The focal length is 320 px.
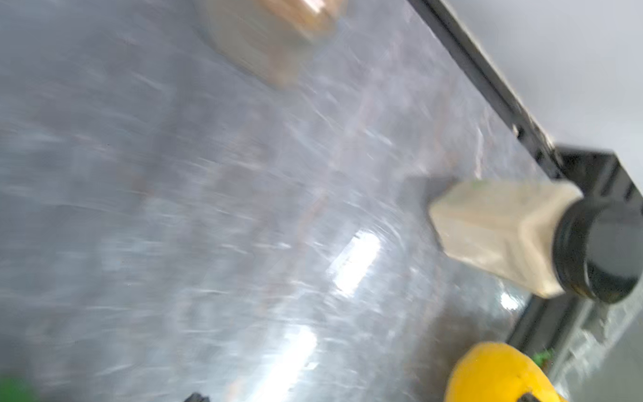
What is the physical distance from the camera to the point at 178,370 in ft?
0.61

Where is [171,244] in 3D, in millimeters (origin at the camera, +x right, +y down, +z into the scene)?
(-77, 21, 181)

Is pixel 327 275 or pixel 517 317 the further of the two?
pixel 517 317

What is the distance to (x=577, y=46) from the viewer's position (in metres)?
0.20

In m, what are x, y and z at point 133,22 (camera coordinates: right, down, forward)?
(-0.091, -0.082, 0.168)

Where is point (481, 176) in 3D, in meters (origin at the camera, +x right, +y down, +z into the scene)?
(0.120, -0.017, 0.223)

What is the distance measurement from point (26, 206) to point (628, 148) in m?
0.41

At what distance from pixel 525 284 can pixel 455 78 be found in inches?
5.31

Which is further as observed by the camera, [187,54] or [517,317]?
[517,317]

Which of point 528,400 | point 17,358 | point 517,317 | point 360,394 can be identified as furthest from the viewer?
point 517,317

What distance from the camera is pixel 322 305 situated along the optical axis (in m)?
0.20

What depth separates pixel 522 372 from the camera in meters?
0.18

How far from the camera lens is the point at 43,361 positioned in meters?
0.17

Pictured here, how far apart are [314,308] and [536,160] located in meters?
0.23

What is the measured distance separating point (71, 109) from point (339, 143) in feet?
0.43

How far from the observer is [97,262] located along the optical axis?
0.572 ft

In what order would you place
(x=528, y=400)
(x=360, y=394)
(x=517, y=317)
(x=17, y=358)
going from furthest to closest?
(x=517, y=317), (x=360, y=394), (x=17, y=358), (x=528, y=400)

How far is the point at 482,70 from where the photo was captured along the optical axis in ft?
0.88

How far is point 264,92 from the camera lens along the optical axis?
7.25 inches

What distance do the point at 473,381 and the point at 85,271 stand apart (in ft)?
0.74

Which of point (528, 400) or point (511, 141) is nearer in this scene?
point (528, 400)

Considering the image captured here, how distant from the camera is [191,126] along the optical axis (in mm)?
178

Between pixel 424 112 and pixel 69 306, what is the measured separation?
220 mm
